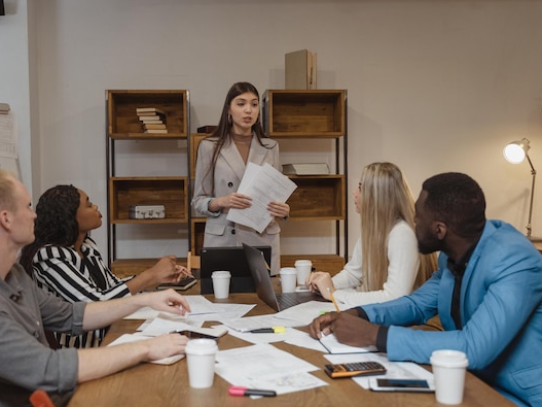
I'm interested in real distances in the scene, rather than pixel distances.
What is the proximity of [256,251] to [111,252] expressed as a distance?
2.68 metres

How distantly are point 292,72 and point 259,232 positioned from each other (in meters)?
1.72

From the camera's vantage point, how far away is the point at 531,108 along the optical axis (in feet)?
16.0

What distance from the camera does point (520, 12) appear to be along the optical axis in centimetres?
485

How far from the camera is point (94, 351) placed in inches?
54.9

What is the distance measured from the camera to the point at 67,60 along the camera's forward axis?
4.50 metres

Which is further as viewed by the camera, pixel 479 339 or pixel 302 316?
pixel 302 316

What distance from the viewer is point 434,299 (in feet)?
6.37

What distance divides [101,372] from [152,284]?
1.17 metres

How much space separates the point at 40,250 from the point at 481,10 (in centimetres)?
406

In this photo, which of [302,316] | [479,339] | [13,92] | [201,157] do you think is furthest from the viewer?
[13,92]

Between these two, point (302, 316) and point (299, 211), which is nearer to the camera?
point (302, 316)

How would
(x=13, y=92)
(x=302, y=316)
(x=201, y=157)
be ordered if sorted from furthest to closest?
(x=13, y=92)
(x=201, y=157)
(x=302, y=316)

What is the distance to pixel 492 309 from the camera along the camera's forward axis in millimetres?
1452

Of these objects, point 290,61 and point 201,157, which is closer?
point 201,157

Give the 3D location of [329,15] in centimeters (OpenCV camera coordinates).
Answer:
(46, -147, 470)

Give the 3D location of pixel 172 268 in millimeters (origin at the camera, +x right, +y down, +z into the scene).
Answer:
(-415, 273, 2489)

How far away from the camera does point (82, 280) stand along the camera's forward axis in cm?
217

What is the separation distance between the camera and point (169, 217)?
14.4 feet

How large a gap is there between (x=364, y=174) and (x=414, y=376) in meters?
1.13

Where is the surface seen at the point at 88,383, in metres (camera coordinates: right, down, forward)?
(-0.42, 0.41, 1.34)

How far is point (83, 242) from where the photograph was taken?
2.56 m

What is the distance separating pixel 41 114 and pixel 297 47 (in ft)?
6.69
